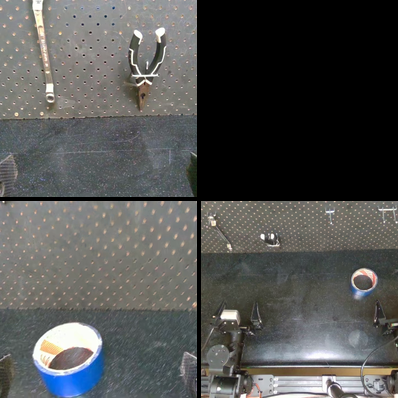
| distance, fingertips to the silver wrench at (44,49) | 249 millimetres |
